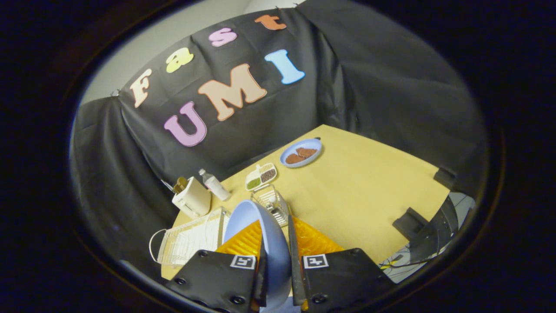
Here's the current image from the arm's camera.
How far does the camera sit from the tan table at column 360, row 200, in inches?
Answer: Its depth is about 12.2 in.
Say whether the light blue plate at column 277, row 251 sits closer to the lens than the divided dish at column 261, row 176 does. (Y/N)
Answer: Y.
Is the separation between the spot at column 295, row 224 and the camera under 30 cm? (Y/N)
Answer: Y.
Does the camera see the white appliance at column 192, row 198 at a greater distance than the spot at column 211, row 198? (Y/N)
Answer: N.
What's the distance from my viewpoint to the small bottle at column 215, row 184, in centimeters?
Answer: 56.5 cm, roughly.
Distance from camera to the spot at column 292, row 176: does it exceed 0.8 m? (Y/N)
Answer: N.
